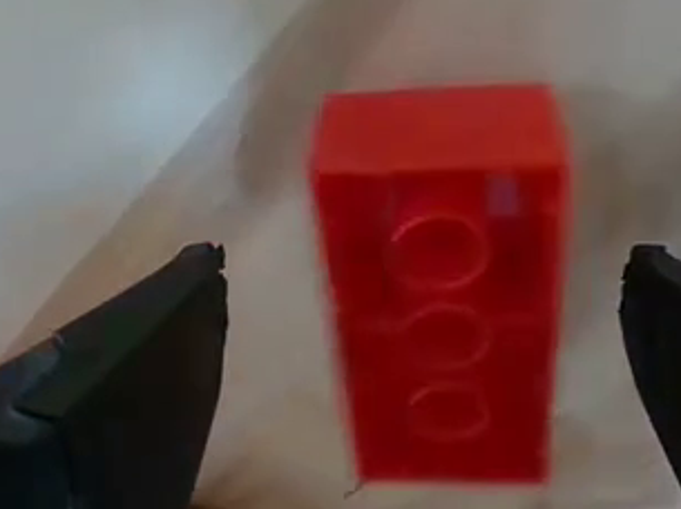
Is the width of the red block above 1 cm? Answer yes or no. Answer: Yes.
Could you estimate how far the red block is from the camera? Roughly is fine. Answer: Approximately 10 cm.
